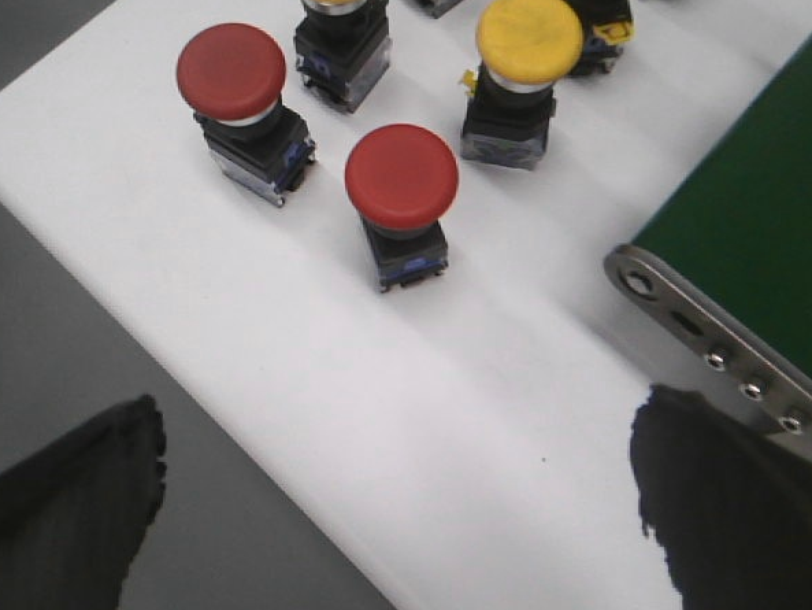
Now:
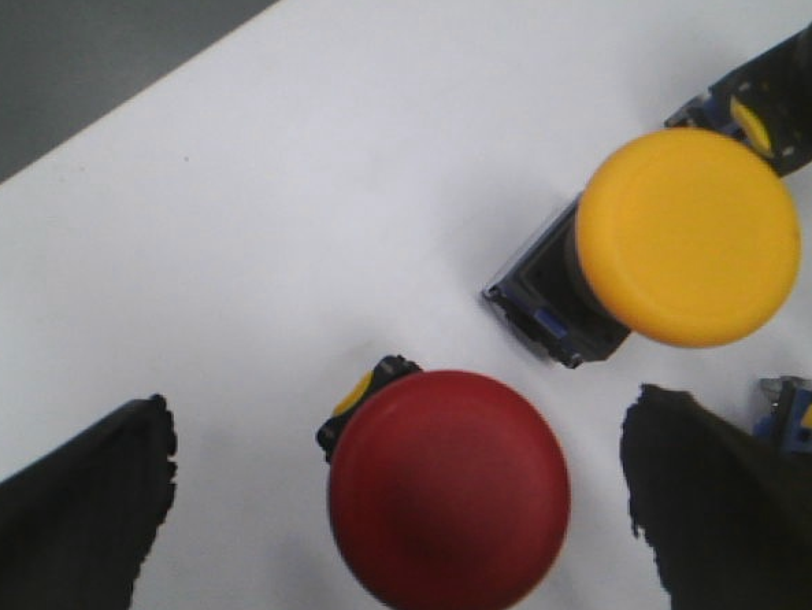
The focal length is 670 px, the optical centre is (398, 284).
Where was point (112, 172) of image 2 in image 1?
[84, 51]
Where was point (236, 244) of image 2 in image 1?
[156, 77]
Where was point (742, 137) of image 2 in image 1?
out of view
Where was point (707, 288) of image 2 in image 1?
out of view
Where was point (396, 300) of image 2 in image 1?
hidden
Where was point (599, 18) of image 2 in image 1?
out of view
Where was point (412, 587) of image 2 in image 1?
[211, 96]
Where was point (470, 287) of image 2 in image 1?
[295, 80]
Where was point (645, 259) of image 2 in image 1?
out of view
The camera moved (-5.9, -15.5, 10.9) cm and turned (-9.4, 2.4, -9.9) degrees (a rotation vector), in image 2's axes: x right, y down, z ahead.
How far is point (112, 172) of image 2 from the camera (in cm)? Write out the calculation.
Same point in image 1: (84, 51)
Lens distortion: small
Corrected for the turn = (84, 51) rotated by (9.4, -2.4, 9.9) degrees = (81, -148)
Disparity in y = -148 - 172 = -320 px
Pixels from centre = -148 - 284 = -432 px
Depth = (focal length * move down - pixels from centre * move ahead) / disparity = (670 * (-15.5) - (-432) * 10.9) / (-320) = (-10385 - (-4708.8)) / (-320) = -5676.2 / (-320) = 17.7 cm
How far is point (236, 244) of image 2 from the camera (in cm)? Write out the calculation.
Same point in image 1: (156, 77)
Lens distortion: small
Corrected for the turn = (156, 77) rotated by (9.4, -2.4, 9.9) degrees = (158, -101)
Disparity in y = -101 - 244 = -345 px
Pixels from centre = -101 - 284 = -385 px
Depth = (focal length * move down - pixels from centre * move ahead) / disparity = (670 * (-15.5) - (-385) * 10.9) / (-345) = (-10385 - (-4196.5)) / (-345) = -6188.5 / (-345) = 17.9 cm
